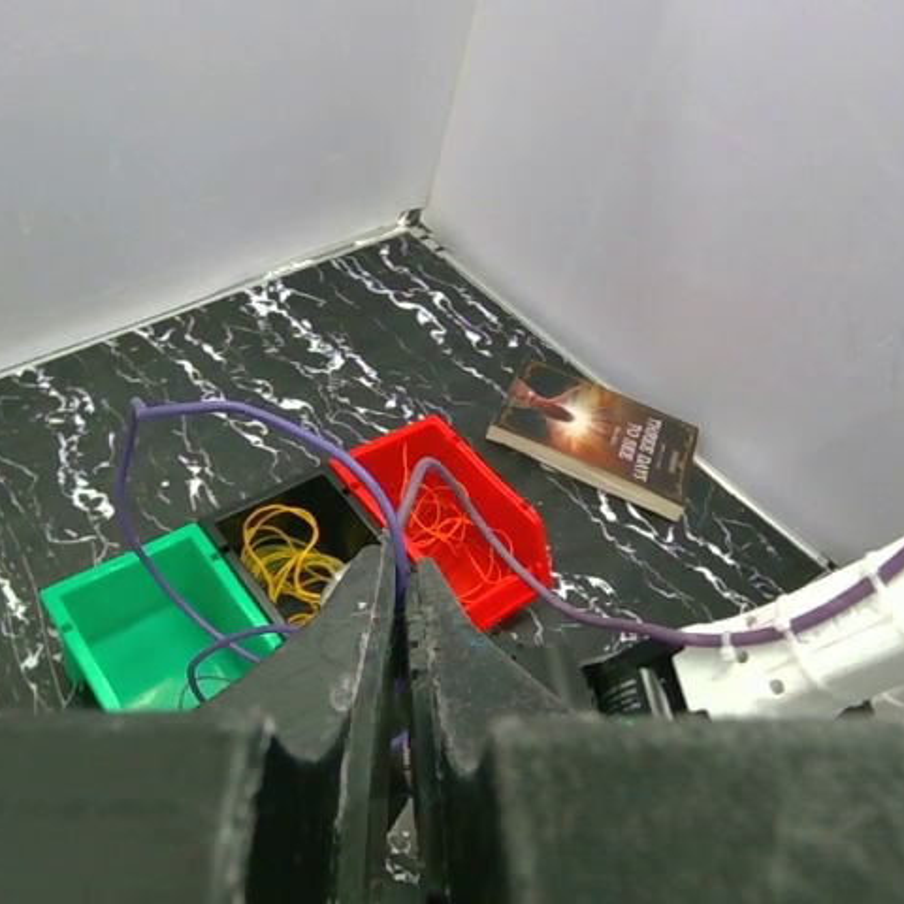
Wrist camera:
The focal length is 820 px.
Q: Suppose a robot must pull the green plastic bin at (134,641), not push it, so it ends up further off-centre in the image. Which side of the green plastic bin at (134,641) should the gripper hold, left or right?
A: Left.
Q: If this image were projected onto a see-through screen, is the green plastic bin at (134,641) on the right or left for viewers on the projector's side?
A: Left.
